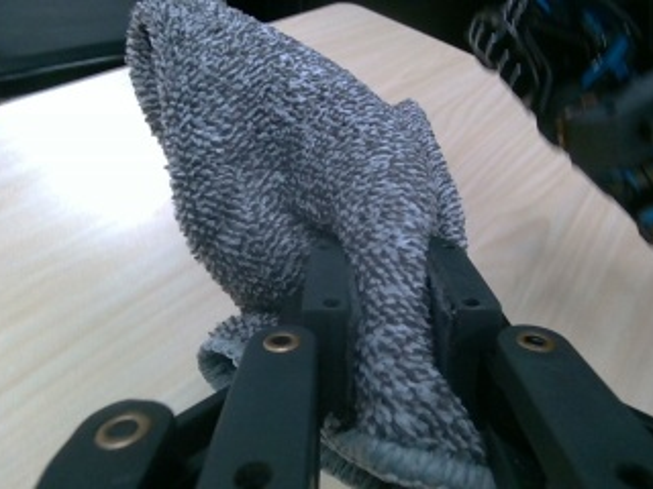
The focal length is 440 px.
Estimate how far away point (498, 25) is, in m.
0.14
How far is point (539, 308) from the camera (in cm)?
26.3
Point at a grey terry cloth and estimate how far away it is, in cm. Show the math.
Position in the image: (303, 159)
Opposite edges: (208, 269), (460, 209)
Span in the image = sqrt((460 - 208)^2 + (269 - 209)^2) = 259 px
Physical span: about 6.9 cm
Distance from the camera = focal length * physical span / span in the image = 440 * 6.9 / 259 = 11.7 cm
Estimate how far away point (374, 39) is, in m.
0.49
